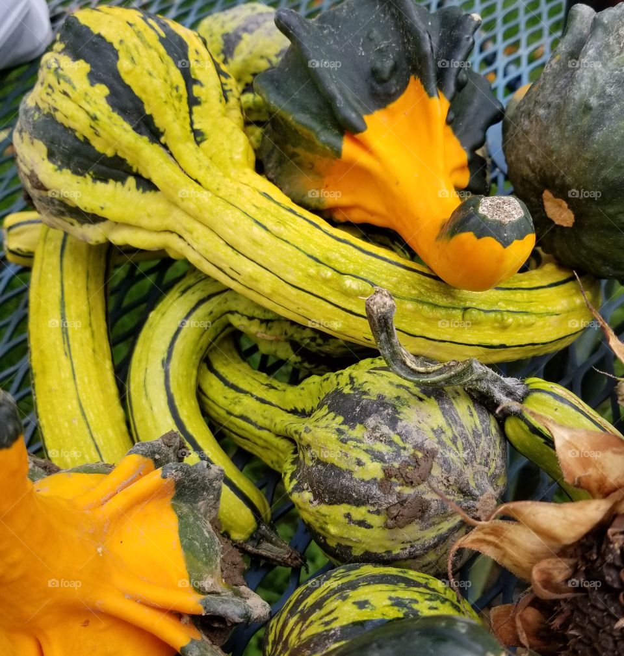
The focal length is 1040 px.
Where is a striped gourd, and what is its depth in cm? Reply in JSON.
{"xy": [238, 207], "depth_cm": 46.6}
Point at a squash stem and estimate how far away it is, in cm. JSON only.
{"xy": [435, 370], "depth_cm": 42.0}
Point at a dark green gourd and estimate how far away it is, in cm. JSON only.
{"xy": [364, 455], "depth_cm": 42.5}
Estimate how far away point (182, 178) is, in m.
0.472
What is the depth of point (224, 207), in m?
0.466
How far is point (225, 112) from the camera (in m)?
0.496
